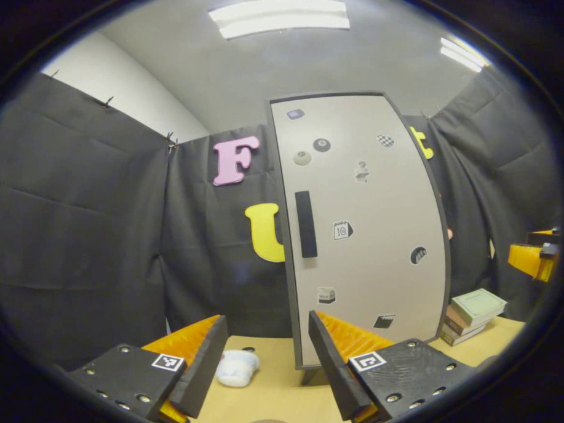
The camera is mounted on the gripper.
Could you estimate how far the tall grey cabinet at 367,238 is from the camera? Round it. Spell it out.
Thirty-eight centimetres.
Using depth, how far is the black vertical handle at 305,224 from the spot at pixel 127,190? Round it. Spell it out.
Ninety-eight centimetres.
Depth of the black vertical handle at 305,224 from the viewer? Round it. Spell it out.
Thirty-seven centimetres.
